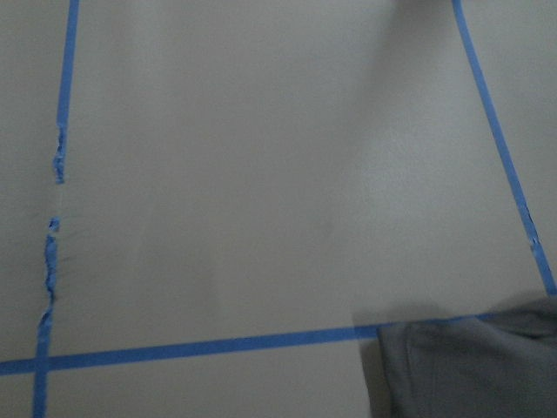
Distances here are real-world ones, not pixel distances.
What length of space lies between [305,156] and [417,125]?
0.111 meters

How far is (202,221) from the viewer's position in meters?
0.335

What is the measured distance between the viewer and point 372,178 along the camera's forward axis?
0.356m

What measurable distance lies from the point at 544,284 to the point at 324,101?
24.6 centimetres

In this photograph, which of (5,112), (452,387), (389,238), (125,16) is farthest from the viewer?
(125,16)

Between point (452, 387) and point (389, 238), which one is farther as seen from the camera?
point (389, 238)

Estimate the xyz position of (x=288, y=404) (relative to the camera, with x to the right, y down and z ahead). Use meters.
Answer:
(0.007, 0.138, 0.288)

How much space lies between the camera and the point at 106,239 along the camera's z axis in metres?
0.326

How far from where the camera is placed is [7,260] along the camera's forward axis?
31.6 cm

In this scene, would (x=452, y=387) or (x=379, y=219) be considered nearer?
(x=452, y=387)

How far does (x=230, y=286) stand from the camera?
31.6 cm

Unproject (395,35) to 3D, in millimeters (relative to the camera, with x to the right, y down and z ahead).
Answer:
(120, -182, 417)

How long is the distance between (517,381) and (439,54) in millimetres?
308

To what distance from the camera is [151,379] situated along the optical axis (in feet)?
0.950

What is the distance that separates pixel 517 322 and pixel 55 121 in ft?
1.393

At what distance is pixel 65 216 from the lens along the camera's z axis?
33.1cm

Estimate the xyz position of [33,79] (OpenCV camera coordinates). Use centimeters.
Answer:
(-22.9, -12.3, 37.6)

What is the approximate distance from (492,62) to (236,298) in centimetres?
34.6

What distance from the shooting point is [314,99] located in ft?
1.261

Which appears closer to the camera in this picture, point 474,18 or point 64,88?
point 64,88

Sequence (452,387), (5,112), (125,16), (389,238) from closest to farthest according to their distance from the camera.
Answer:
(452,387), (389,238), (5,112), (125,16)

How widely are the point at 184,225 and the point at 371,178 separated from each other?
0.166 m

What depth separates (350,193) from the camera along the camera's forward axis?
1.148 feet
